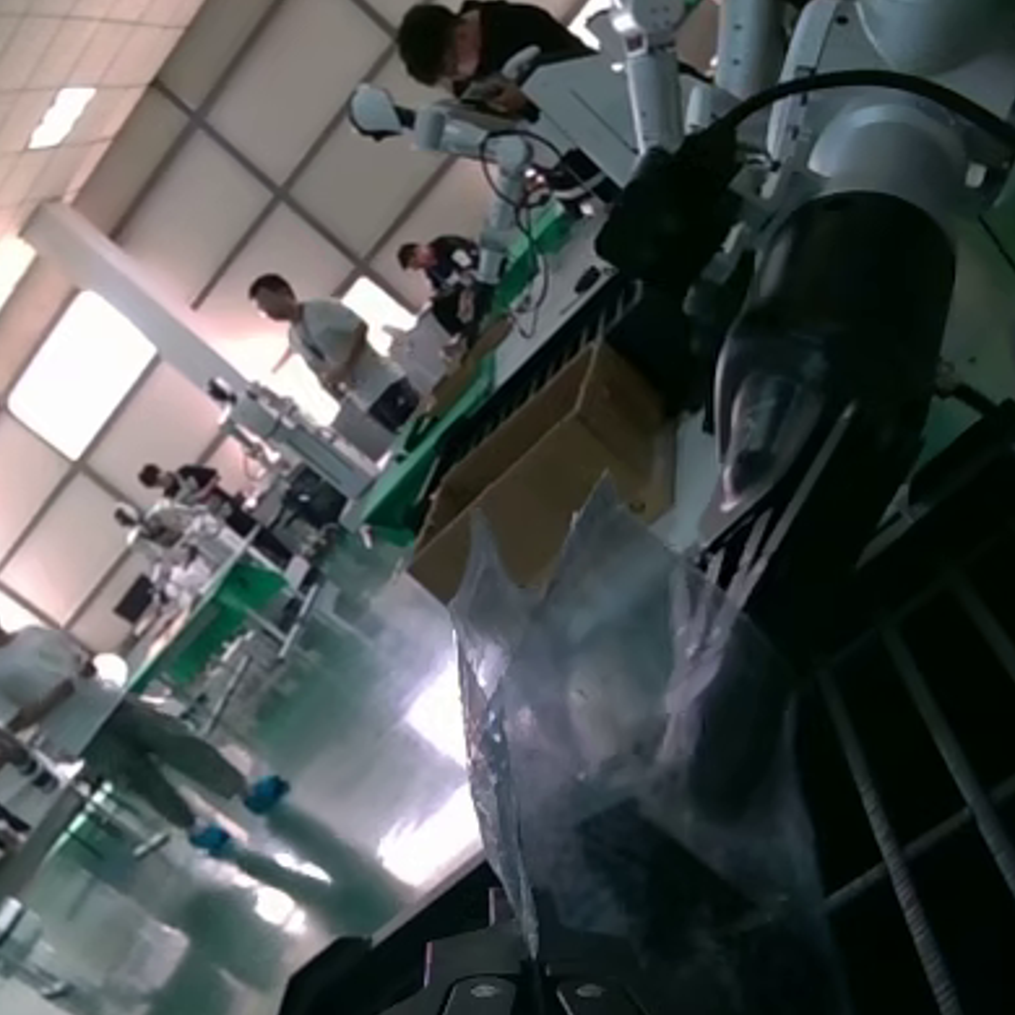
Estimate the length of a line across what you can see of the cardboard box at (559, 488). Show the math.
Physical size ≈ 37.6 cm
Endpoints: (437, 598), (658, 400)
Size in pixels = √((658 − 437)² + (598 − 400)²) = 297 px
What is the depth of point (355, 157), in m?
7.224
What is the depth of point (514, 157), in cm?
290.5
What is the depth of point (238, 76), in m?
7.127
